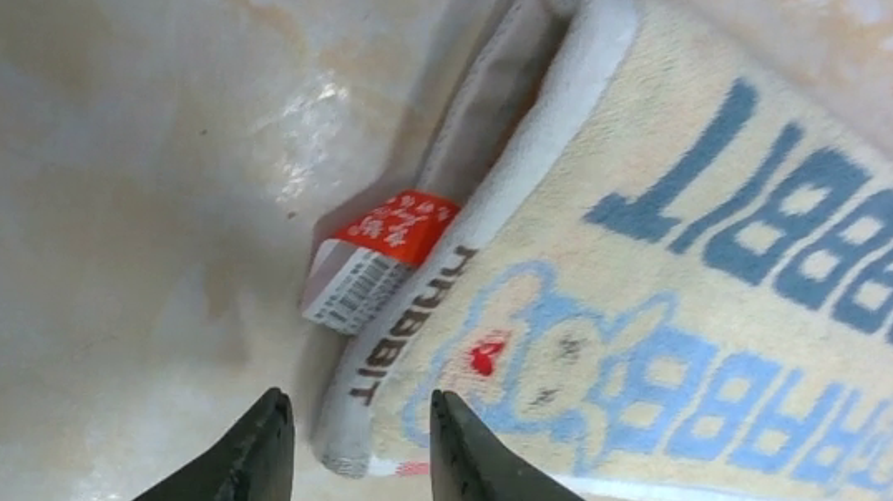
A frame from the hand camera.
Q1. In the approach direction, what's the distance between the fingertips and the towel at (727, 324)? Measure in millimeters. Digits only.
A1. 53

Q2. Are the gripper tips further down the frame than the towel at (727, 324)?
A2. yes

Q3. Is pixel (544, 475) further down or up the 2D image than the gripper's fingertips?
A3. down

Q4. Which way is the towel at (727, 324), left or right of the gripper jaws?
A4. right

